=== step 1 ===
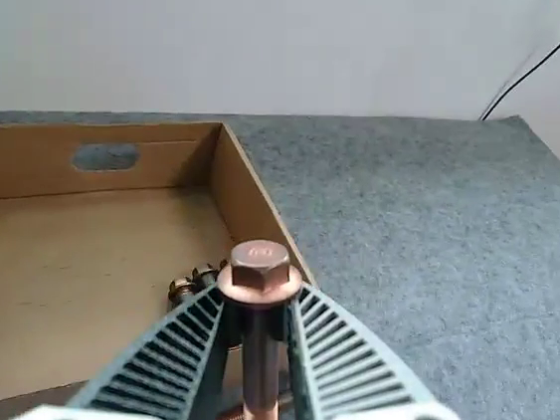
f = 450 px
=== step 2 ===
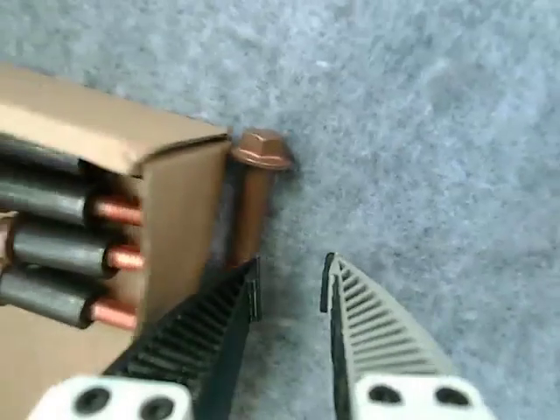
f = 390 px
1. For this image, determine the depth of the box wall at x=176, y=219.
about 10.3 centimeters
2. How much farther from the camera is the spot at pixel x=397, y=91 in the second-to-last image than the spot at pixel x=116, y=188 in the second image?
43.1 centimeters
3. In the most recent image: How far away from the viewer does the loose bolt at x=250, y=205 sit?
about 13.8 centimeters
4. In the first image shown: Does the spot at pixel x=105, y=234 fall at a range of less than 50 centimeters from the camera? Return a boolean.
true
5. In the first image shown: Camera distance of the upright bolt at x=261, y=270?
about 10.7 centimeters
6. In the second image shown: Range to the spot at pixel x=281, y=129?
about 13.7 centimeters
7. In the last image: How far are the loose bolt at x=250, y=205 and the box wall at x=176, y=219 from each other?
about 3.9 centimeters
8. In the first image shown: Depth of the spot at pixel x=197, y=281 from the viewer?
about 30.4 centimeters
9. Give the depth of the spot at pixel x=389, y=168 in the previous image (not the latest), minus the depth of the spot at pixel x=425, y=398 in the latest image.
43.6 centimeters
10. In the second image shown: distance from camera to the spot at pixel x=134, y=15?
about 13.4 centimeters
